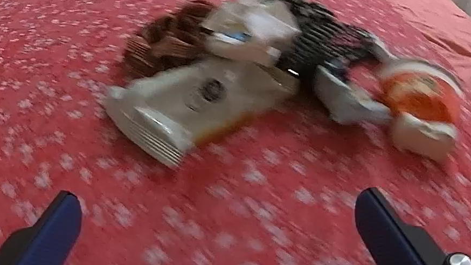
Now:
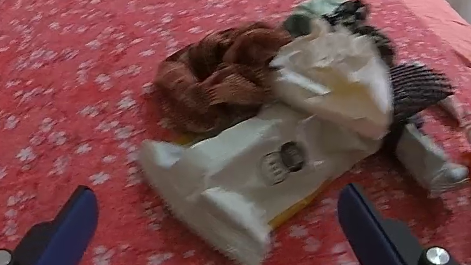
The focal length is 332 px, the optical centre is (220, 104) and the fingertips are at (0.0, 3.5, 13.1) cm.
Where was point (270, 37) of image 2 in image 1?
[202, 8]
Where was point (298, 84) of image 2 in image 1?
[214, 36]
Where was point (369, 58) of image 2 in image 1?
[271, 12]
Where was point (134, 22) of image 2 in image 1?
[117, 16]
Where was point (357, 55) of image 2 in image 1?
[259, 12]
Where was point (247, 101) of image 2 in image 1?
[183, 55]
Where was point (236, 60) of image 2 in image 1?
[177, 27]
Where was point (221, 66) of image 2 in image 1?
[167, 33]
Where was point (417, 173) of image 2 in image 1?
[328, 105]
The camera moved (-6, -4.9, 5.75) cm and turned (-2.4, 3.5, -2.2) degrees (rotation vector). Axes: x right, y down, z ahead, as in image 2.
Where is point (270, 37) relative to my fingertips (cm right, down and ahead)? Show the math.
In image 1: (202, 8)
Lens distortion: small
Corrected for the turn = (202, 8) rotated by (2.4, -3.5, 2.2) degrees = (185, -9)
Parallax in x = 185 - 270 = -85 px
Pixels from centre = 185 - 220 = -35 px
Depth = (focal length * move right - pixels from centre * move ahead) / parallax = (332 * (-6) - (-35) * 5.75) / (-85) = (-1992 - (-201.25)) / (-85) = -1790.75 / (-85) = 21.1 cm
Right of the camera = (x - centre x) * depth / focal length = (270 - 220) * 21.1 / 332 = 3.2 cm
Down from the camera = (y - centre y) * depth / focal length = (37 - 104) * 21.1 / 332 = -4.3 cm
Offset = (right, down, depth) - fingertips = (3.2, -4.3, 21.1) - (0.0, 3.5, 13.1) = (3.2, -7.8, 8.0) cm
Would closing now pinch that exact spot? no
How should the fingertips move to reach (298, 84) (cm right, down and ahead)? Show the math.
In image 1: (214, 36)
Lens distortion: small
Corrected for the turn = (214, 36) rotated by (2.4, -3.5, 2.2) degrees = (196, 21)
Parallax in x = 196 - 298 = -102 px
Pixels from centre = 196 - 220 = -24 px
Depth = (focal length * move right - pixels from centre * move ahead) / parallax = (332 * (-6) - (-24) * 5.75) / (-102) = (-1992 - (-138)) / (-102) = -1854 / (-102) = 18.2 cm
Right of the camera = (x - centre x) * depth / focal length = (298 - 220) * 18.2 / 332 = 4.3 cm
Down from the camera = (y - centre y) * depth / focal length = (84 - 104) * 18.2 / 332 = -1.1 cm
Offset = (right, down, depth) - fingertips = (4.3, -1.1, 18.2) - (0.0, 3.5, 13.1) = (4.3, -4.6, 5.1) cm
Would closing now pinch that exact spot? no
